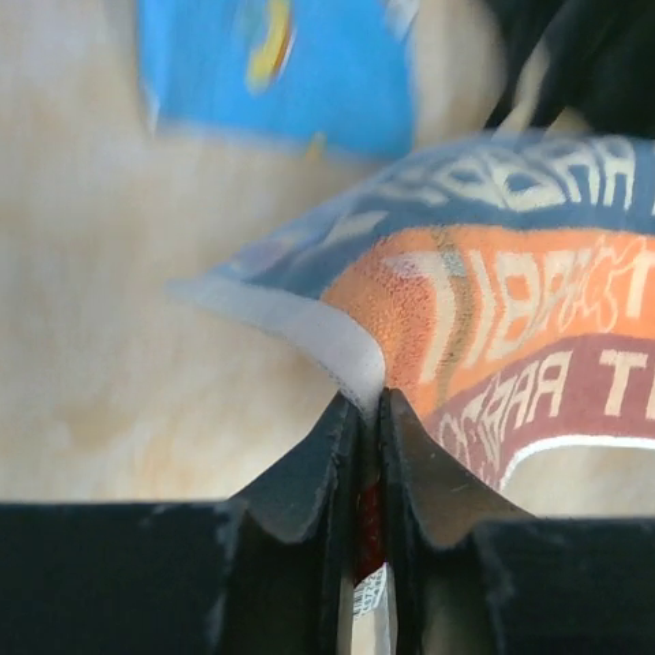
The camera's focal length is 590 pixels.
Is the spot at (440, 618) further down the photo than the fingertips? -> yes
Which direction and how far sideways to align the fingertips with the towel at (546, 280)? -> 7.1 centimeters right
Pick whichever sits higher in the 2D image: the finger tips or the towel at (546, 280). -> the towel at (546, 280)
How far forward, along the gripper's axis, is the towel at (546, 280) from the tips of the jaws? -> 8.7 centimeters
